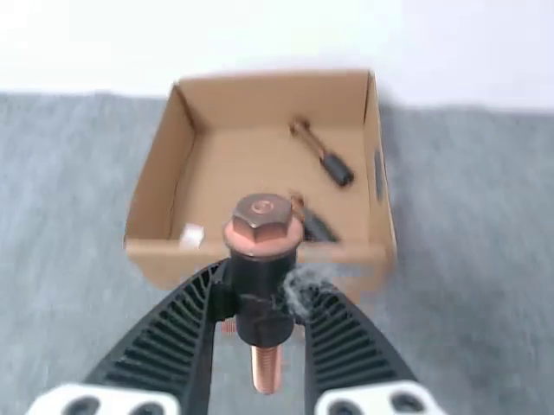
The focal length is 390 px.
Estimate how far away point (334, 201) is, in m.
0.360
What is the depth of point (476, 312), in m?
0.294
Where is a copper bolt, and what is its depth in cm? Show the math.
Pixel: (266, 359)
Edges: (252, 370), (280, 370)
Size in pixels = 280 - 252 = 28 px
Actual size ≈ 1.0 cm
Distance from the camera = focal length * actual size / size in pixels = 390 * 1.0 / 28 = 13.9 cm
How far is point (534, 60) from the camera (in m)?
0.364
